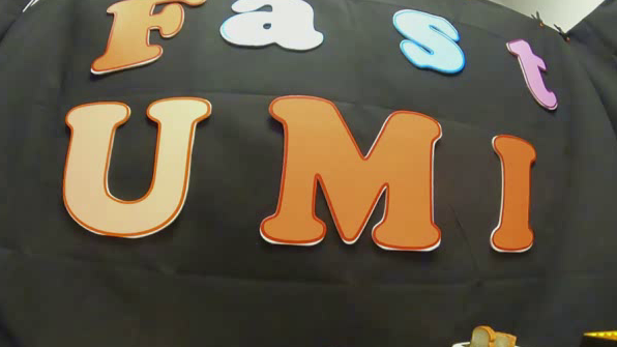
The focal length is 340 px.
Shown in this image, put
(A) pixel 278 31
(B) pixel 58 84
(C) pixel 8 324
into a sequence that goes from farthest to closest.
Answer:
(A) pixel 278 31, (B) pixel 58 84, (C) pixel 8 324

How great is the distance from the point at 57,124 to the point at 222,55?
39.5cm

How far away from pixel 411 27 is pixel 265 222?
2.351ft

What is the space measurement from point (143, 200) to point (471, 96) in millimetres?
777

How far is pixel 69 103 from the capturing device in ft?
1.826

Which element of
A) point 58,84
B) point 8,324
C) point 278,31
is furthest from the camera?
point 278,31

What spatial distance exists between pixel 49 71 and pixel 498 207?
1044mm

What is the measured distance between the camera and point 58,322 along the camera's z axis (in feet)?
1.446

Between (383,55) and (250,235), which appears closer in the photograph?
(250,235)

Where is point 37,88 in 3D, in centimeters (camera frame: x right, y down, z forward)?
(-57.2, -24.5, 53.1)

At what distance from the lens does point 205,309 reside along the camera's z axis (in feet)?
1.699

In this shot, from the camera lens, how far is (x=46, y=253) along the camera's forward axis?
46.8 cm

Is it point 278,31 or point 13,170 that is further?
point 278,31

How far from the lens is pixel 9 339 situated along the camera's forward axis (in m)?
0.384

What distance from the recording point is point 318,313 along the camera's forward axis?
0.535 m

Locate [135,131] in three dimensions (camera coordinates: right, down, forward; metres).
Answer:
(-0.336, -0.106, 0.589)

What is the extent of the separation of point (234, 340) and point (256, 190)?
1.033 feet

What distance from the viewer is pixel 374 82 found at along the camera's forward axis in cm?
71.5

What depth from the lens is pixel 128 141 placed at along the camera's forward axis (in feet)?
1.901

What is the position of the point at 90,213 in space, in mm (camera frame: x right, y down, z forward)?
(-404, 76, 518)

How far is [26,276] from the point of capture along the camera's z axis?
43.9cm

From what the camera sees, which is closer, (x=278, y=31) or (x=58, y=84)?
(x=58, y=84)

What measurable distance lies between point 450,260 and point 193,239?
0.488 metres
